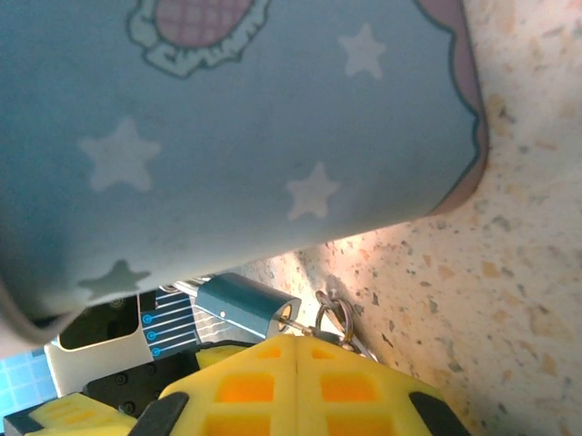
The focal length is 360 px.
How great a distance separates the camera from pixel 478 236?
0.056m

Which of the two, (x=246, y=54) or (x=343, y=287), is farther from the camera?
(x=343, y=287)

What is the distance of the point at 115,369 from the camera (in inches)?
7.63

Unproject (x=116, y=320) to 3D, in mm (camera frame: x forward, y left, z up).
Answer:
(198, 98, -55)

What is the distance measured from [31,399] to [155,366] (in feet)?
2.045

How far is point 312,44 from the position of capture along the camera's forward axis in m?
0.041

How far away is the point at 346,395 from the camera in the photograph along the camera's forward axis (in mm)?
72

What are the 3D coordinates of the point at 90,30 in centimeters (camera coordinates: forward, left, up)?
(3.4, 2.0, 1.9)

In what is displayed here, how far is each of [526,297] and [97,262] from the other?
57mm

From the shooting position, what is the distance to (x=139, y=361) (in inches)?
7.99

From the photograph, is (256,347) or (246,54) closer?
(246,54)

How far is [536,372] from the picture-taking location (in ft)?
0.169

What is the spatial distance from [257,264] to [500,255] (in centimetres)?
13.8

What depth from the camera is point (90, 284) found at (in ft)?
0.135

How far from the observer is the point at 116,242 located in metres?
0.039

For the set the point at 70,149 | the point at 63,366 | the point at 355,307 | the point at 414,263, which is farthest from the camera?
the point at 63,366

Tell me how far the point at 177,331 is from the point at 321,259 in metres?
0.724
